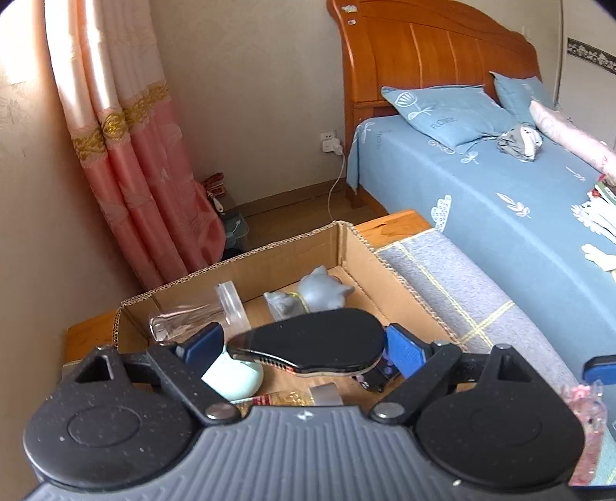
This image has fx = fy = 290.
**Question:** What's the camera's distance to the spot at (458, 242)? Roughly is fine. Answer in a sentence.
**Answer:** From the lens, the spot at (458, 242) is about 764 mm away.

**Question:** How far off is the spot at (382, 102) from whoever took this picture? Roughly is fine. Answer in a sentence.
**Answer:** From the lens, the spot at (382, 102) is about 1072 mm away.

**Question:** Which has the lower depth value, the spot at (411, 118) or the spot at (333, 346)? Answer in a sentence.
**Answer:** Of the spot at (411, 118) and the spot at (333, 346), the lower depth value goes to the spot at (333, 346).

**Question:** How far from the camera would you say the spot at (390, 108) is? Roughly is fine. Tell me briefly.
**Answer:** The depth of the spot at (390, 108) is 1099 mm.

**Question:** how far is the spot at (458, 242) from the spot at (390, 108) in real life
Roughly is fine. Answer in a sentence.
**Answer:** The estimated distance from the spot at (458, 242) to the spot at (390, 108) is 699 mm.

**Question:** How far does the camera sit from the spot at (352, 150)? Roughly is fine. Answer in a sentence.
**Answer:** The distance between the camera and the spot at (352, 150) comes out to 1172 mm.

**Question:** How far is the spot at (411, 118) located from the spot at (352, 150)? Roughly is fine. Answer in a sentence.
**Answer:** The distance separating the spot at (411, 118) and the spot at (352, 150) is roughly 297 mm.

